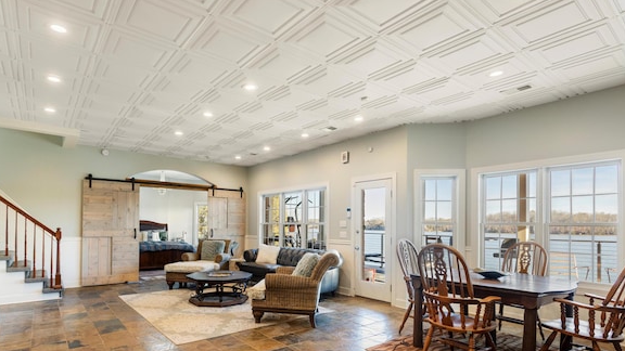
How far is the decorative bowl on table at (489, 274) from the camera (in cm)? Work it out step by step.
Endpoints: (475, 273), (505, 275)
Actual size: about 30.2 cm
Size in the image = sqrt((505 - 475)^2 + (275 - 273)^2) = 30 px
Focal length: about 340 px
Distance from the camera = focal length * actual size / size in the image = 340 * 30.2 / 30 = 342.3 cm
